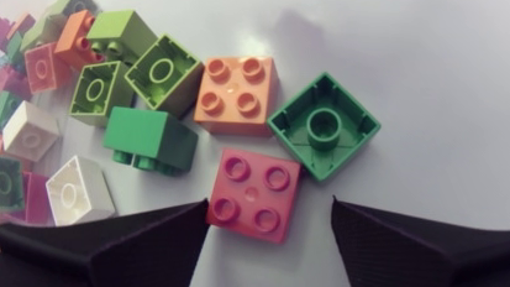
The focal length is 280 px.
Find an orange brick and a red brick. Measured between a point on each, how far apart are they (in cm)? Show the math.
Orange brick: at (236, 93), depth ≈ 11.8 cm
Red brick: at (255, 194), depth ≈ 10.4 cm
Difference across the image ≈ 4.1 cm
Depth difference = 11.8 − 10.4 = 1.4 cm
Distance = √(difference across the image² + depth difference²) = √(4.1² + 1.4²) = 4.3 cm
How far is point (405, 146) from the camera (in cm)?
11.7
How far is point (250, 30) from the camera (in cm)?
14.9
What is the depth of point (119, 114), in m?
0.111
